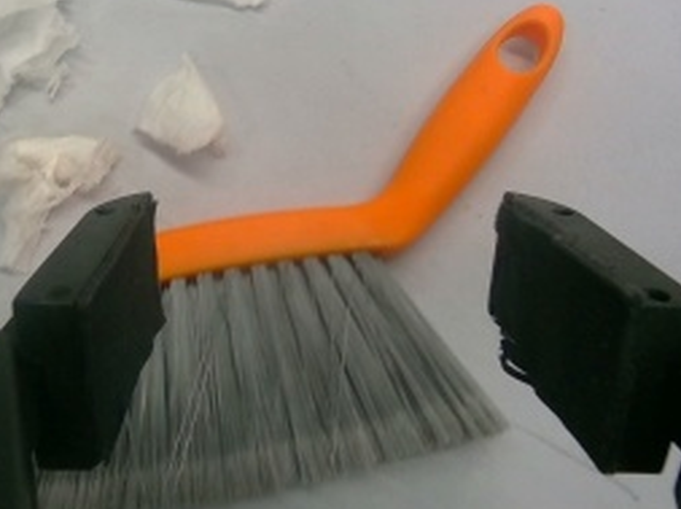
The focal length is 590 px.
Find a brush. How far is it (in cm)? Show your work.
Location: (305, 386)
Endpoints: (269, 214), (415, 453)
Size in the image = sqrt((415 - 269)^2 + (453 - 214)^2) = 280 px
Actual size ≈ 8.0 cm
Distance from the camera = focal length * actual size / size in the image = 590 * 8.0 / 280 = 16.9 cm
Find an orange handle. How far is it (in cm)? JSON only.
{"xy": [375, 224], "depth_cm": 18.0}
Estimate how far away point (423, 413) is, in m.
0.16
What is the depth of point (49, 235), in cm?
19.7
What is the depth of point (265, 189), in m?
0.20
